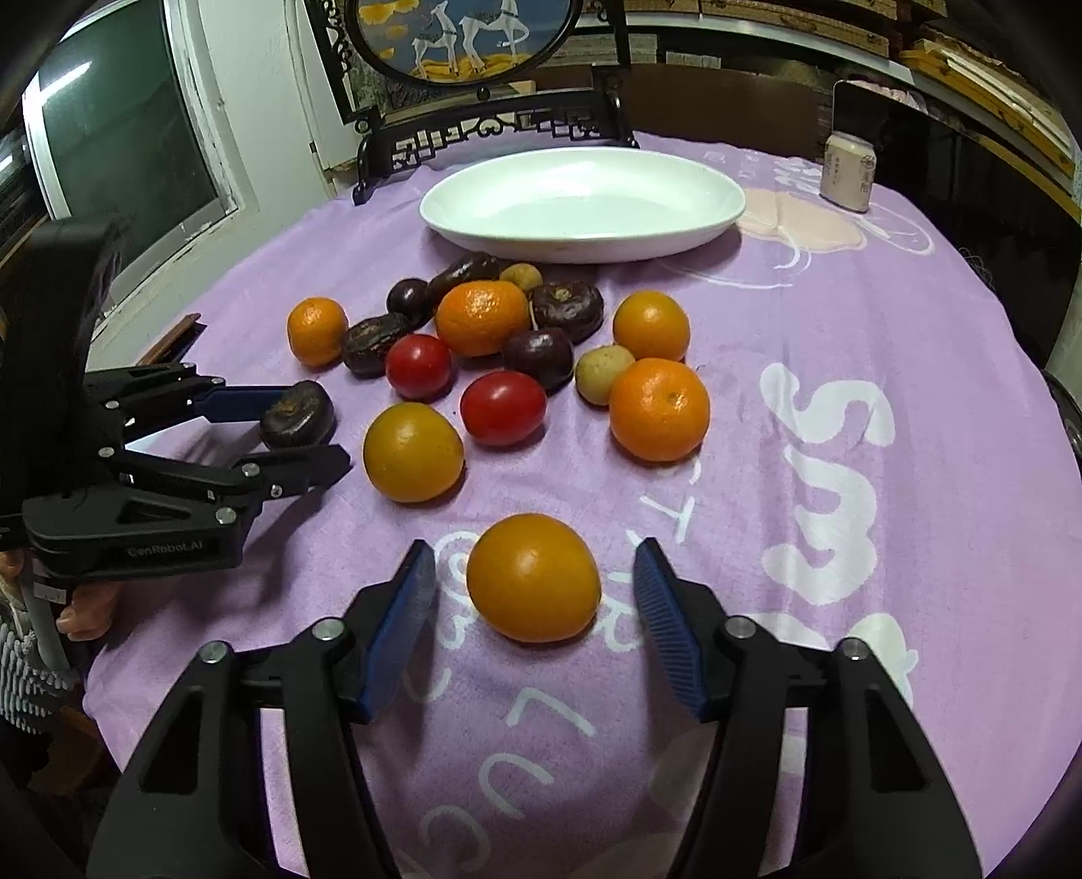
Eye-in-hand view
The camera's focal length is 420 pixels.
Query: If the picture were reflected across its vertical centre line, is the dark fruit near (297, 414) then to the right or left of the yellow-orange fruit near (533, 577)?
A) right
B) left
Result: A)
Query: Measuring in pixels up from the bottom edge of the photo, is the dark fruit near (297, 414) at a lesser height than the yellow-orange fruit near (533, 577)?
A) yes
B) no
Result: B)
